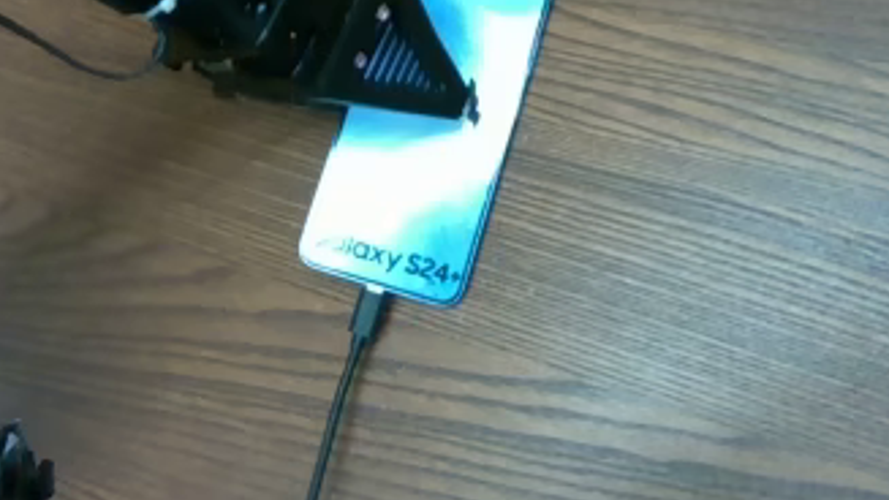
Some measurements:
Horizontal alignment with the phone at [411, 167] requires moving which way, left or right? Return JSON.

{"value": "left"}

gripper pushed 0.7 m where it points... still short of the phone at [411, 167]? Return JSON.

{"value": false}

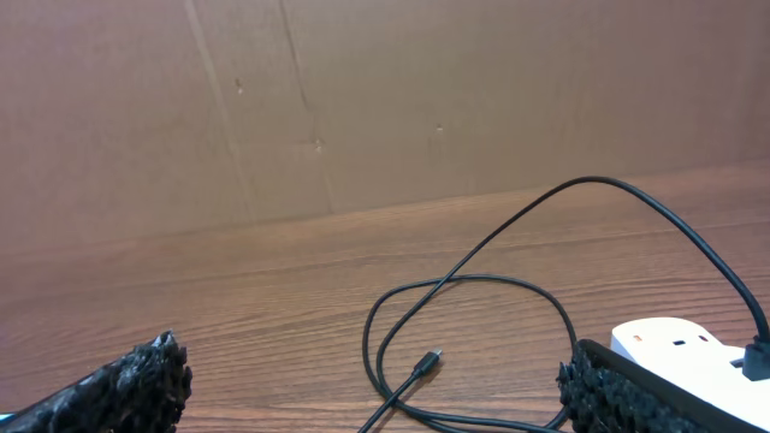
Horizontal alignment with the white plastic power strip at [667, 343] requires moving which way, left or right? Return JSON.

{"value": "right"}

gripper pushed 0.3 m where it points... still short of the white plastic power strip at [667, 343]? Return JSON.

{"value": false}

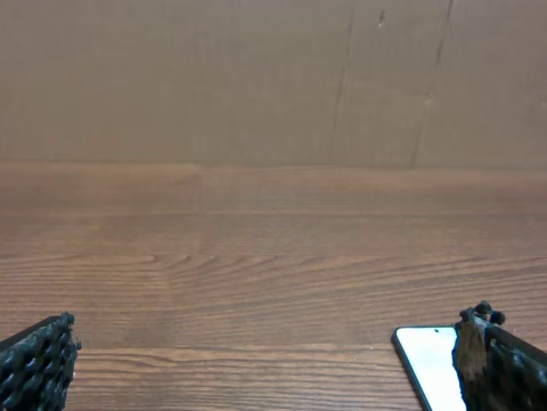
Horizontal alignment with the phone at [424, 343] requires moving which way, left or right? Return JSON.

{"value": "right"}

gripper pushed 0.07 m where it points... still short of the phone at [424, 343]? Return JSON.

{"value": true}

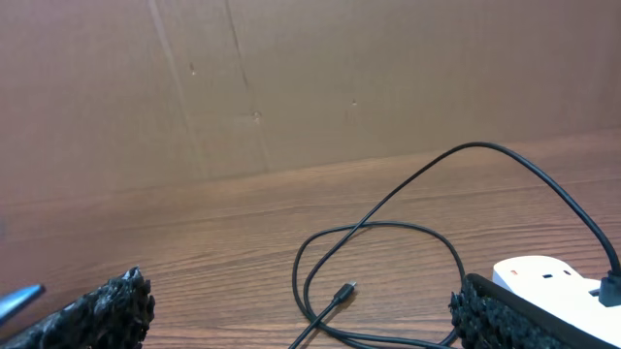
Horizontal alignment with the white plastic power strip at [539, 277] requires moving which way, left or right? Return JSON.

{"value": "right"}

gripper pushed 0.19 m where it points... still short of the white plastic power strip at [539, 277]? Return JSON.

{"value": false}

